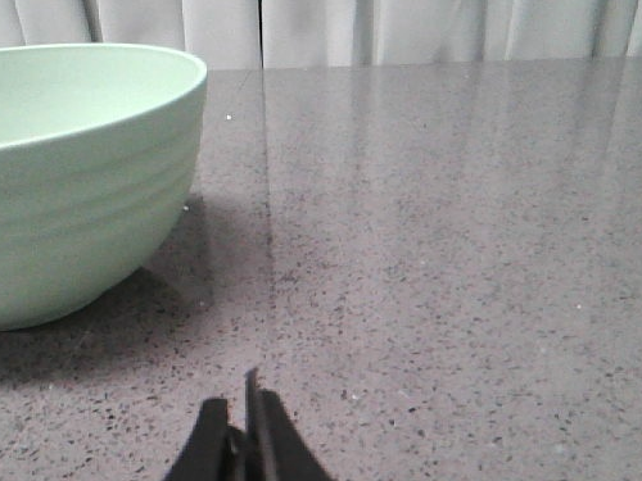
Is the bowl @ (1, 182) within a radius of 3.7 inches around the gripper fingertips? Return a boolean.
false
